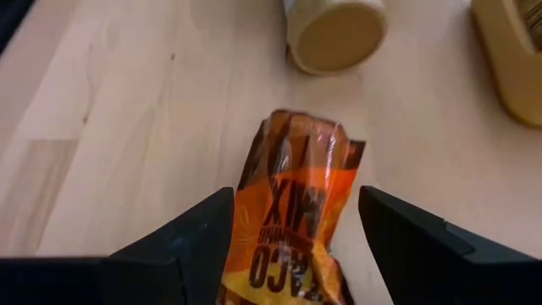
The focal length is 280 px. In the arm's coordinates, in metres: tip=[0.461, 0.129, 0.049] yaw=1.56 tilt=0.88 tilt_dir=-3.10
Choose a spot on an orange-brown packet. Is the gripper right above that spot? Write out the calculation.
Orange-brown packet: at (281, 269)
Going straight down, the gripper lands at: (296, 215)
Gap right in the picture: about -0.008 m
Gap up in the picture: about -0.023 m
Picture right, in the arm's axes = (cos(yaw), sin(yaw)) = (cos(1.56), sin(1.56)) = (0.011, 1.000)
Picture up, in the arm's axes = (-sin(yaw), cos(yaw)) = (-1.000, 0.011)
Move = gap right * picture right + gap up * picture up = -0.008 * (0.011, 1.000) + (-0.023) * (-1.000, 0.011) = (0.023, -0.008) m
New position = tip + move = (0.461, 0.129) + (0.023, -0.008) = (0.484, 0.121) m
Length of the move = sqrt(0.023^2 + (-0.008)^2) = 0.024 m
Lined up (within 0.02 m)? 0.024 >= 0.02, so no
